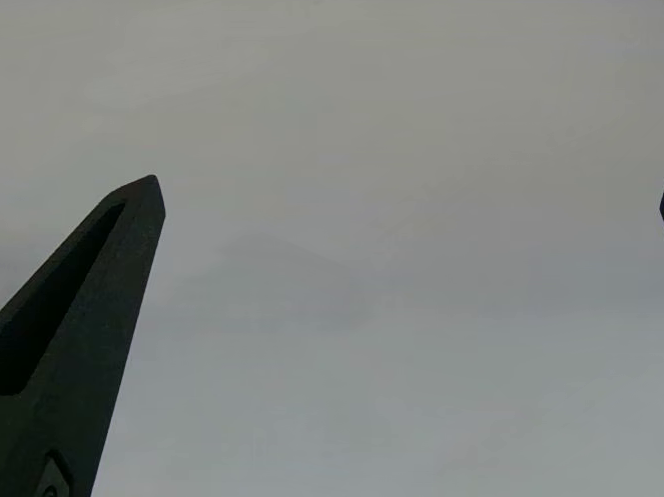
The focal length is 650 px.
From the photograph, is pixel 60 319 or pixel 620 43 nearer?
pixel 60 319

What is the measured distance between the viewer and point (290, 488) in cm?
31.4

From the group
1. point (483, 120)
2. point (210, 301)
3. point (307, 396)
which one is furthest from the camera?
point (483, 120)

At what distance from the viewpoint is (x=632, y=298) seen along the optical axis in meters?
0.389

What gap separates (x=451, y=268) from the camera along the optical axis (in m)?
0.410

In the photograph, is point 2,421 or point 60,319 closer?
point 2,421

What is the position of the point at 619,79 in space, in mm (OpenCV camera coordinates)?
(258, -152, 564)

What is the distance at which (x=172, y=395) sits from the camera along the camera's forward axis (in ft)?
1.154

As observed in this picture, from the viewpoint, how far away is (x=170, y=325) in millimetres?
384

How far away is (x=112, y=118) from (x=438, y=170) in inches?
10.64

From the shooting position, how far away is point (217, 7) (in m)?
0.676

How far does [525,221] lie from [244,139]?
0.224m

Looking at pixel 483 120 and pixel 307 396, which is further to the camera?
pixel 483 120

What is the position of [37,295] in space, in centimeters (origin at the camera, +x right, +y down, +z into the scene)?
(-4.1, 0.7, 9.2)

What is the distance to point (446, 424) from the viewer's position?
33.5cm

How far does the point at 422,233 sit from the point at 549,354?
11.6 centimetres

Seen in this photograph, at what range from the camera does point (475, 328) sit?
0.377 metres

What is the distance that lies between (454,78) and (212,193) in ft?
0.811

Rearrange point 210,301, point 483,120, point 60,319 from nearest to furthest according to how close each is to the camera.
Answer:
point 60,319 → point 210,301 → point 483,120

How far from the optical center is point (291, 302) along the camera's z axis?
393mm

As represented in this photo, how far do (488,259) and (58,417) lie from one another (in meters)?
0.360

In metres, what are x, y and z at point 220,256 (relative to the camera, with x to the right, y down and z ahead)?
(-0.072, 0.005, 0.421)

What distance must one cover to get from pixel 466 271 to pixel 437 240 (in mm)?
31
